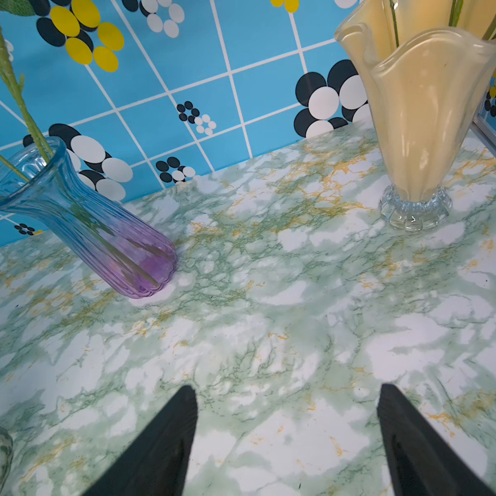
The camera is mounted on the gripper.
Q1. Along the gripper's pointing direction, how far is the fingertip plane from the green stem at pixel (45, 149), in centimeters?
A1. 23.7 centimeters

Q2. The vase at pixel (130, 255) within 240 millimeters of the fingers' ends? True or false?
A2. false

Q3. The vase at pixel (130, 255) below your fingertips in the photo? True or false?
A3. false

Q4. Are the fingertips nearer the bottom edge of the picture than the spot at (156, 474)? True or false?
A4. false

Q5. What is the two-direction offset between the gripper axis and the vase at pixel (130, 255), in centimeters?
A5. left 21.0 centimeters / down 9.8 centimeters

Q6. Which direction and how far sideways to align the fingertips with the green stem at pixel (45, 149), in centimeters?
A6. left 25.0 centimeters

